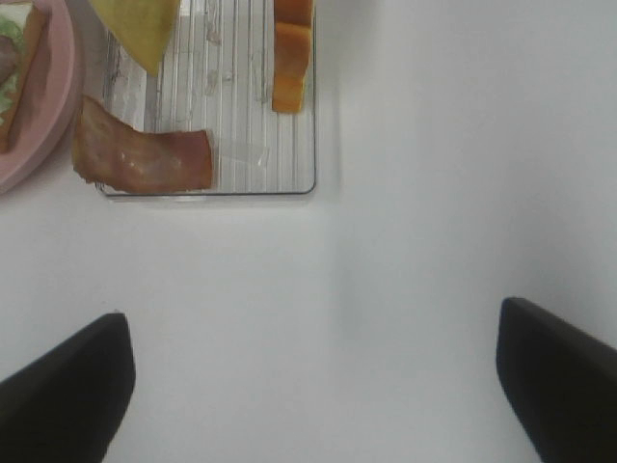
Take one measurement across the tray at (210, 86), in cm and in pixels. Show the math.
Real span ~ 15.3 cm
Edges: (104, 99), (314, 99)
Apparent span = 314 - 104 = 210 px
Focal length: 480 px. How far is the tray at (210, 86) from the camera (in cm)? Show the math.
Depth = focal length * real span / apparent span = 480 * 15.3 / 210 = 35.0 cm
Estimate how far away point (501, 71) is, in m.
0.355
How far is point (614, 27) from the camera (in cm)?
36.0
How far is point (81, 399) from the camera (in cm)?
9.5
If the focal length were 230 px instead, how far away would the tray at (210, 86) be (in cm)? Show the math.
Depth = focal length * real span / apparent span = 230 * 15.3 / 210 = 16.8 cm
